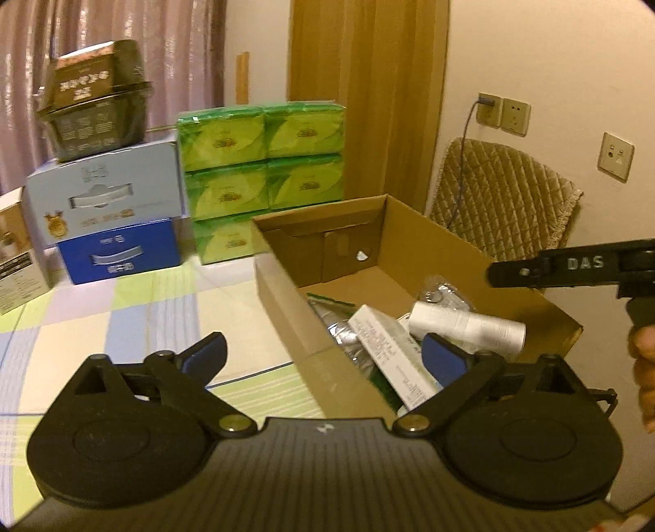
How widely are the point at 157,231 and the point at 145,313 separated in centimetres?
14.0

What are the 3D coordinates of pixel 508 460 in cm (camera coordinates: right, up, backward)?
(3.5, -3.9, -4.2)

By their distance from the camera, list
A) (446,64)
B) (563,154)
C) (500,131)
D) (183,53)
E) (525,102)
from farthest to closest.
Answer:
(183,53) > (446,64) > (500,131) > (525,102) > (563,154)

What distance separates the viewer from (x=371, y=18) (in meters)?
0.587

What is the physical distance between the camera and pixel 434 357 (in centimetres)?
12.0

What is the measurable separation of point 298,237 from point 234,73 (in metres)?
0.933

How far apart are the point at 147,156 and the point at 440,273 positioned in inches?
18.02

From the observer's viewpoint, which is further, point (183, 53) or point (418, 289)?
point (183, 53)

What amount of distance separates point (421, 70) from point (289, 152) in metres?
0.580

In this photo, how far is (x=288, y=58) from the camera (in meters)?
0.576

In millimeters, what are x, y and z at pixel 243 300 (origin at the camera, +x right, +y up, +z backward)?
(-120, -58, -437)

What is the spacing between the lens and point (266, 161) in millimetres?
459

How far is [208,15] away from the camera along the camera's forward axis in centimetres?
96.6

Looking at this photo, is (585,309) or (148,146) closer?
(148,146)

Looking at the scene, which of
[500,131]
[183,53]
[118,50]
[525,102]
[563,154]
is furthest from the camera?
[183,53]

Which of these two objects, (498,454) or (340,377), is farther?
(340,377)

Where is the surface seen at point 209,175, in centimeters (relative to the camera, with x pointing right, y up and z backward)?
(-17.7, 13.1, -43.2)

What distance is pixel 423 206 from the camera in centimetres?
101.5

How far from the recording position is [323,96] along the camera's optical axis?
65.9 centimetres

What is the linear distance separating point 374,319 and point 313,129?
327 mm

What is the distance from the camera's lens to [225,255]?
513mm

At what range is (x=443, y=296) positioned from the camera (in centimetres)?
36.9

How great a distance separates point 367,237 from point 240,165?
23.0cm
